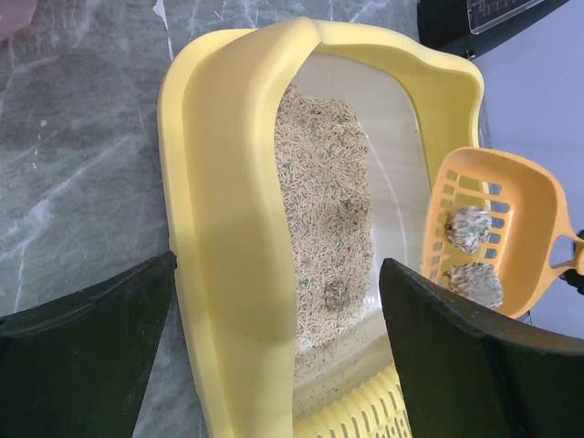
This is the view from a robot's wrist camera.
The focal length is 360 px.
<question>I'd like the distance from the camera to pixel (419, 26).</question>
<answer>53.2 centimeters.</answer>
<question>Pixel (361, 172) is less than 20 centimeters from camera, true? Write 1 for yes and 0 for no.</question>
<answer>0</answer>
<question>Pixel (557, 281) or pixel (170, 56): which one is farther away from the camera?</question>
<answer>Pixel (557, 281).</answer>
